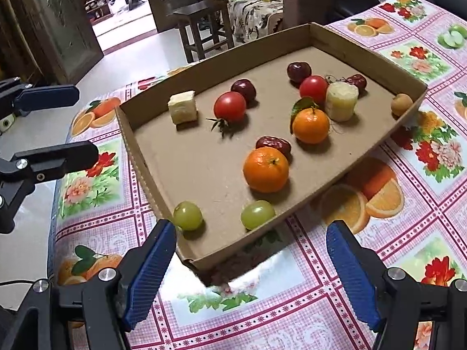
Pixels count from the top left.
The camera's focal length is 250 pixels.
quick one: does the cardboard tray at (187, 162) move right or left to get to the orange at (267, 165)?
A: left
B: right

B

I'm curious, is the orange at (267, 165) wider than 2 in?
A: Yes
B: No

B

in this photo, which way does the red date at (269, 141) have to slide to end up at the cardboard tray at (187, 162): right or left?
A: right
B: left

B

what move in the camera's directions, left/right, up/down and forward/back, gets the green grape at (255, 214) to where the red date at (269, 141) is?
A: right by 0.5 in; down by 2.1 in; forward by 1.6 in
B: right by 0.5 in; up by 2.1 in; forward by 1.6 in

B

